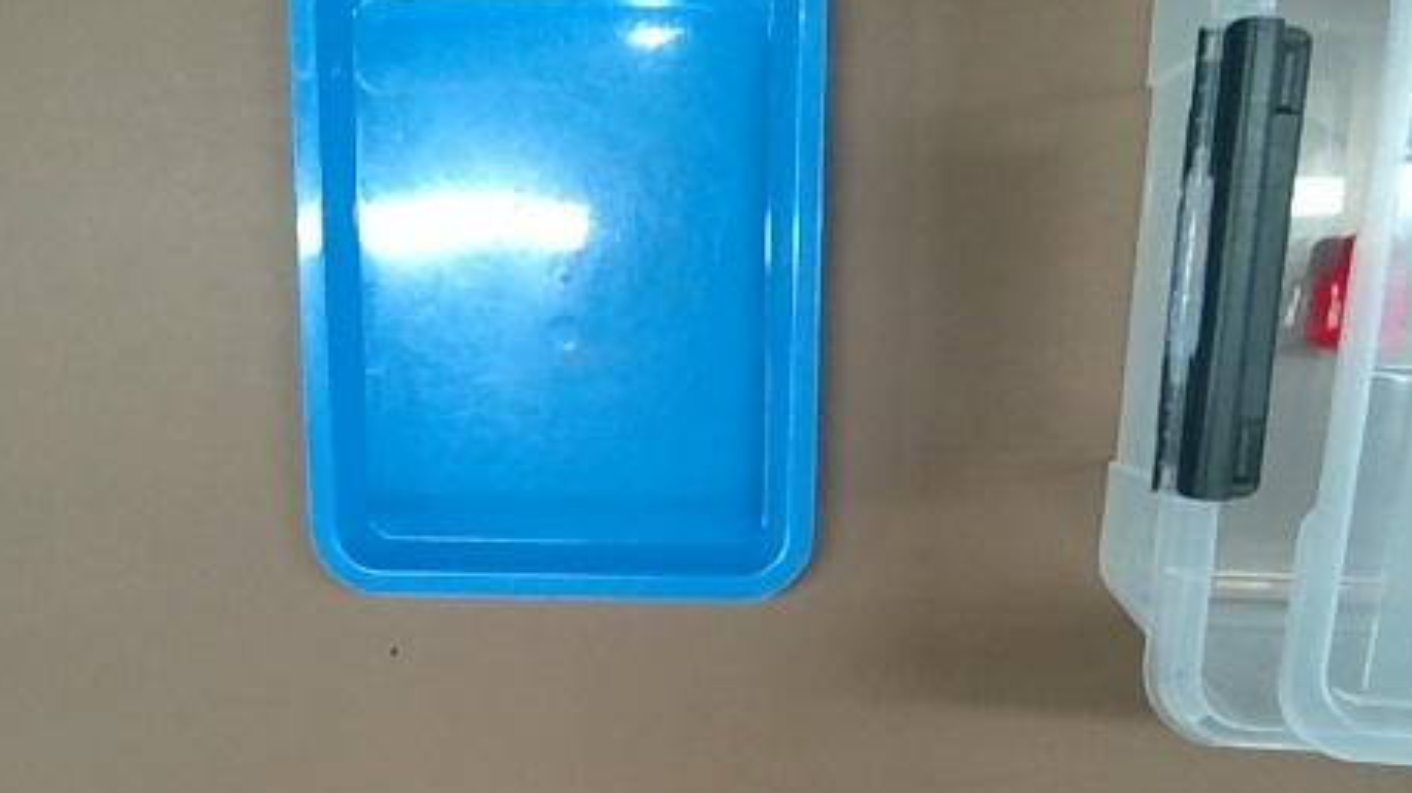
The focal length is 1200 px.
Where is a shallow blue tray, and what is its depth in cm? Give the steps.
Pixel: (562, 125)
Endpoints: (301, 261), (819, 261)
Span in pixels = 819 - 301 = 518 px
Actual span ≈ 26.3 cm
Distance = focal length · actual span / span in pixels = 1200 · 26.3 / 518 = 60.9 cm
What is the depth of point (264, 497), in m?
0.663
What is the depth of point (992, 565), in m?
0.652
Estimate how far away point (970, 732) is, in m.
0.670
